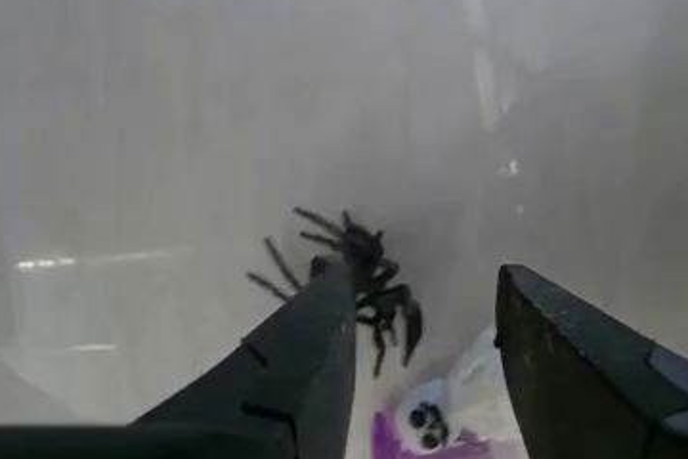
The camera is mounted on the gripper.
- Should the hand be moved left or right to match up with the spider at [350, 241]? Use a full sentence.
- Relative to the end effector, the spider at [350, 241] falls on the left.
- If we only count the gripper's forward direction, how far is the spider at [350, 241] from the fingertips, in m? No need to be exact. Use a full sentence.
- Only counting the approach direction, the spider at [350, 241] is forward of the fingertip plane by 0.02 m.
